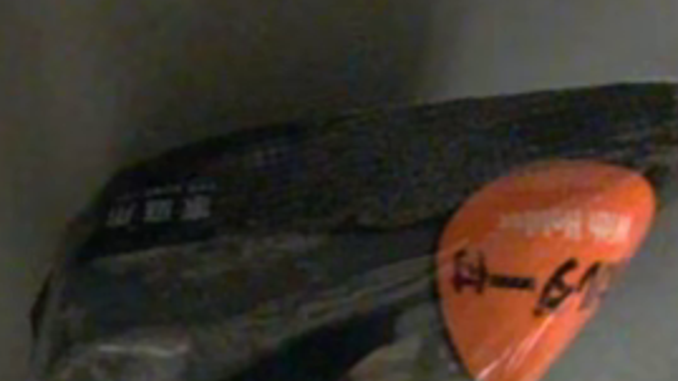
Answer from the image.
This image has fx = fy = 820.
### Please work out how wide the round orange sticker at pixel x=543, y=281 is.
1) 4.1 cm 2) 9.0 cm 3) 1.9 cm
3

